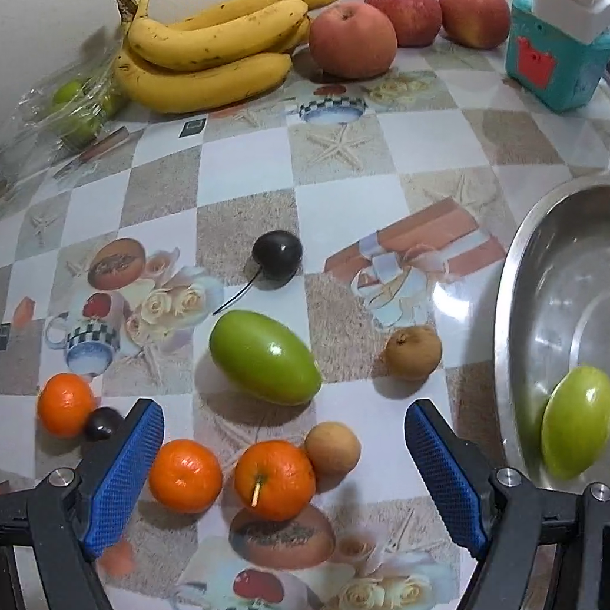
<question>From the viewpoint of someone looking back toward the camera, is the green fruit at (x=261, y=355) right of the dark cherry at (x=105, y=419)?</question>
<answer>No.</answer>
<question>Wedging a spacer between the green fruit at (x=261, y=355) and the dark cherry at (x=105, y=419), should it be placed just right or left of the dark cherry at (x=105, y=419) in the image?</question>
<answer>Right.</answer>
